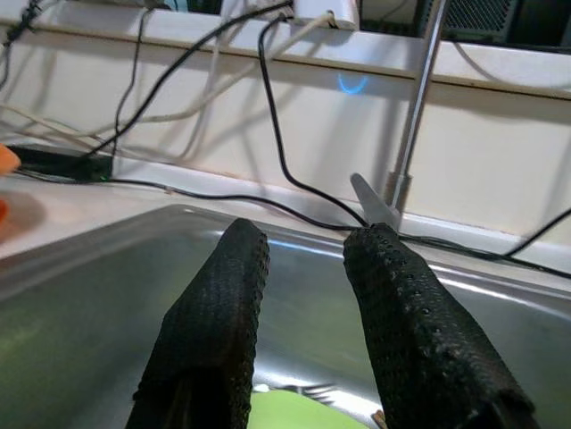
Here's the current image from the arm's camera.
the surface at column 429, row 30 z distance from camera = 355 millimeters
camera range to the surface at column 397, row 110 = 438 millimeters
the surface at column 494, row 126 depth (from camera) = 413 millimeters
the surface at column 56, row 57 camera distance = 544 millimeters
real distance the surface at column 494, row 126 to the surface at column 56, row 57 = 623 millimeters
